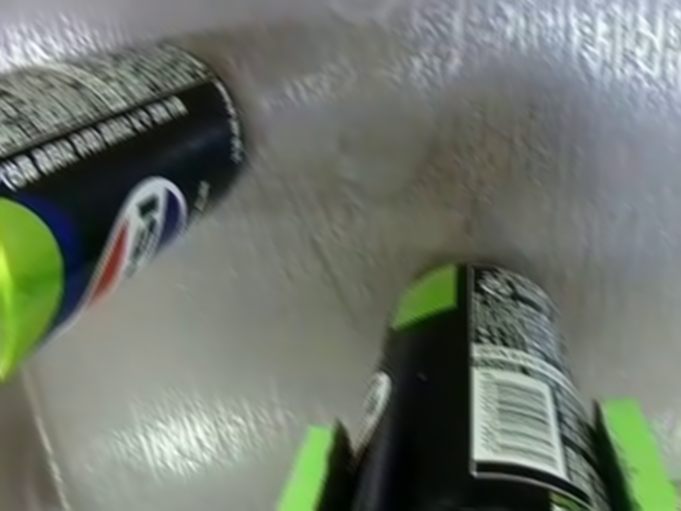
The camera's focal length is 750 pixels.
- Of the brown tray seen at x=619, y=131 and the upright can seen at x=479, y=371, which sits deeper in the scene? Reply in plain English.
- Between the brown tray seen at x=619, y=131 and the upright can seen at x=479, y=371, the object deeper in the scene is the brown tray.
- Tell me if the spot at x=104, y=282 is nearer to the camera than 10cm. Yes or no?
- no
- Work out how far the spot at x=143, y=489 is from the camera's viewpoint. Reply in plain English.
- The depth of the spot at x=143, y=489 is 26.8cm.
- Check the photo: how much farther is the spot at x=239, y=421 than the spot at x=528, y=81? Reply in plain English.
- Compared with the spot at x=528, y=81, the spot at x=239, y=421 is farther from the lens by 5.7cm.
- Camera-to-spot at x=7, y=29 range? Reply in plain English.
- The camera depth at the spot at x=7, y=29 is 21.3cm.
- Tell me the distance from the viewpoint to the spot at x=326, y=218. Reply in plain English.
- From the lens, the spot at x=326, y=218 is about 21.5cm away.
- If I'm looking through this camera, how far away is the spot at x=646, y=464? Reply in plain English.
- The range from the camera to the spot at x=646, y=464 is 11.4cm.
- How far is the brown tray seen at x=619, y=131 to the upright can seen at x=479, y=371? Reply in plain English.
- A straight line from the brown tray seen at x=619, y=131 to the upright can seen at x=479, y=371 would be 9.0cm long.
